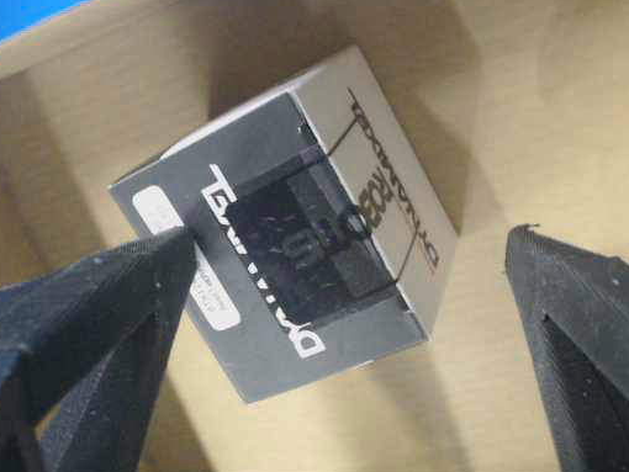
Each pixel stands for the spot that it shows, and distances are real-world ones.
Q1. Distance of the point at x=498, y=282 relative to the point at x=481, y=189? Answer in a sentence.
A1. I get 0.026 m.

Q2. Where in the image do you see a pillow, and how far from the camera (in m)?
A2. This photo doesn't show any pillow.

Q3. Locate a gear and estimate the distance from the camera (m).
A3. The camera can't see the gear from here.

Q4. Point to any box.
A4. x=294, y=224

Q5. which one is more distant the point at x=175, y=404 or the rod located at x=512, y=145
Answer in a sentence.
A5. I don't see any rod in this image.

